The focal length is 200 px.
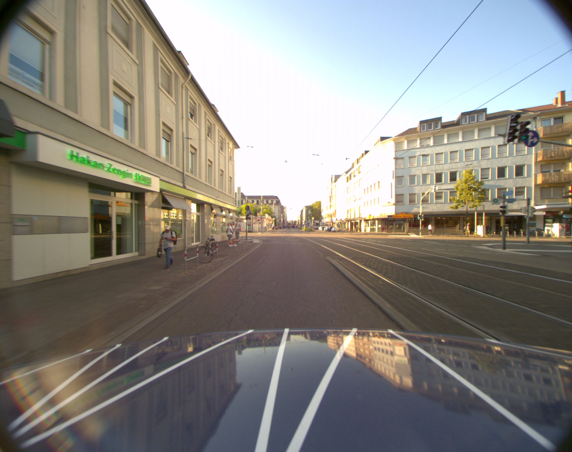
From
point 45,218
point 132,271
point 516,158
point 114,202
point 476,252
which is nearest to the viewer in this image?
point 45,218

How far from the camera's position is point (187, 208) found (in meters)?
11.9

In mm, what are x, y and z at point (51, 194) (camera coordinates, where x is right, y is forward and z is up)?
(-6588, 5618, 950)

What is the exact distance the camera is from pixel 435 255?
1051 centimetres

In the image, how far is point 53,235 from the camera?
564 cm

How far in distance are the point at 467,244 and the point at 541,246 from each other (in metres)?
3.96

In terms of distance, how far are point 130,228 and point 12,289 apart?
14.4ft

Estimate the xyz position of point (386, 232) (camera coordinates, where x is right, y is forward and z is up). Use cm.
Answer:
(1795, 3629, -79)

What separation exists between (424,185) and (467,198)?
654 centimetres

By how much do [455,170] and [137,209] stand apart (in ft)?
131

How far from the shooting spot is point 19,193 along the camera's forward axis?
16.2 feet

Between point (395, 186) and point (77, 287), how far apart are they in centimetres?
3851

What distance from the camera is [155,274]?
22.8 feet

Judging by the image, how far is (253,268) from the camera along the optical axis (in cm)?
787

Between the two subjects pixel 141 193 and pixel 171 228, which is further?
pixel 171 228

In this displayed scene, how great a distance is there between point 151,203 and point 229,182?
41.6 feet

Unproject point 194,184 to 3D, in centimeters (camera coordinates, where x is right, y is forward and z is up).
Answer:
(-644, 1392, 301)

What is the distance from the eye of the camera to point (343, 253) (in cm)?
1099

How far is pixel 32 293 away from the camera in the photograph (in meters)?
4.93

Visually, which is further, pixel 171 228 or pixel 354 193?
pixel 354 193

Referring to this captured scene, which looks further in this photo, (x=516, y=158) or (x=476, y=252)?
(x=516, y=158)

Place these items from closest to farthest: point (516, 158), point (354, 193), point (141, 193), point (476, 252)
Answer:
point (141, 193) → point (476, 252) → point (516, 158) → point (354, 193)

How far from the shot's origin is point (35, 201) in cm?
525
